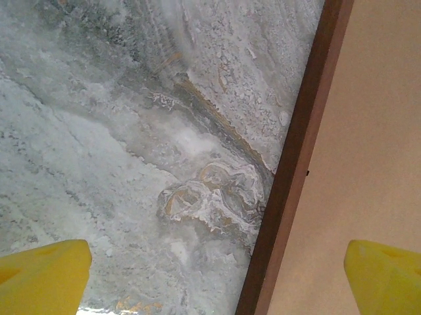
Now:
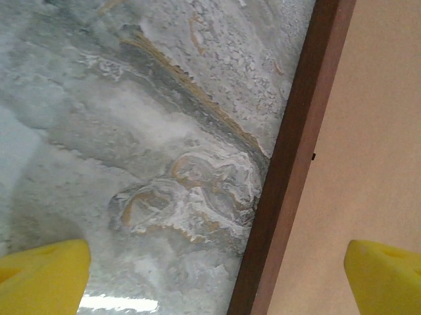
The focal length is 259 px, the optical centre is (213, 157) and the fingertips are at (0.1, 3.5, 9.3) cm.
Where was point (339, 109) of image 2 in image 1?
[330, 137]
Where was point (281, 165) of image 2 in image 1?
[283, 178]
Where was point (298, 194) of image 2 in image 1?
[296, 202]
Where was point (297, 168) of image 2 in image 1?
[295, 181]
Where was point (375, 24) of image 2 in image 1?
[360, 72]
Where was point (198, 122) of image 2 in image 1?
[221, 140]
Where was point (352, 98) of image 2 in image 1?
[343, 128]
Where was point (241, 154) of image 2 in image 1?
[249, 166]
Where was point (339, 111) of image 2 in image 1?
[331, 139]
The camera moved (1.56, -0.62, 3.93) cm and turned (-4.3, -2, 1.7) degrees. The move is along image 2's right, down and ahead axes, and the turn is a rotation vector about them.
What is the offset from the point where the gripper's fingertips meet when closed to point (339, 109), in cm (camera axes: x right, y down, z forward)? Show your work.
Same point in image 1: (330, 137)
Lens distortion: small
Corrected for the turn = (330, 137) rotated by (4.3, 2, -1.7) degrees = (341, 113)
Shift in y = 113 - 109 = 4 px, too small to triangulate
Depth ~ 16.0 cm
Right of the camera = (x - centre x) * depth / focal length = (339 - 213) * 16.0 / 259 = 7.8 cm
Down from the camera = (y - centre y) * depth / focal length = (109 - 157) * 16.0 / 259 = -3.0 cm
From the fingertips = (right, down, depth) - fingertips = (7.8, -3.0, 16.0) - (0.1, 3.5, 9.3) = (7.7, -6.5, 6.7) cm
Would closing now pinch that exact spot? no
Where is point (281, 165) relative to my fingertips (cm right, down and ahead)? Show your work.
Same point in image 1: (283, 178)
Lens distortion: too large to triangulate
Depth ~ 13.8 cm
Right of the camera = (x - centre x) * depth / focal length = (281 - 213) * 13.8 / 259 = 3.6 cm
Down from the camera = (y - centre y) * depth / focal length = (165 - 157) * 13.8 / 259 = 0.4 cm
From the fingertips = (right, down, depth) - fingertips = (3.6, 0.4, 13.8) - (0.1, 3.5, 9.3) = (3.5, -3.1, 4.5) cm
Would closing now pinch that exact spot? no
